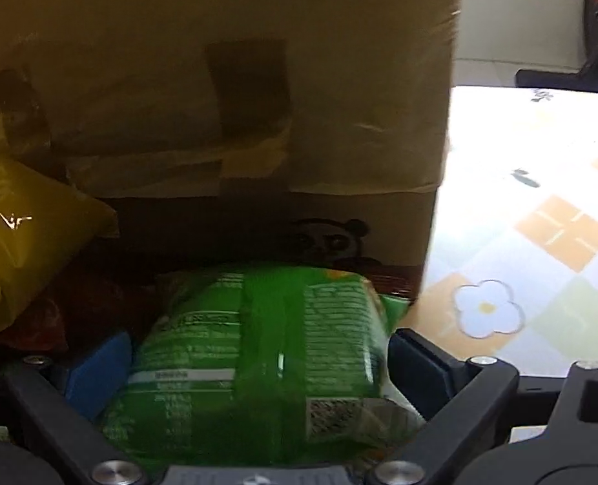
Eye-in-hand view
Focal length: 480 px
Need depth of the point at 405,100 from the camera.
approximately 177 mm
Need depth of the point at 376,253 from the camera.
approximately 236 mm
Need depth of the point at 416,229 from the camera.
approximately 224 mm
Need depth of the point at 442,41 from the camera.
approximately 159 mm
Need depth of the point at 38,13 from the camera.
approximately 152 mm
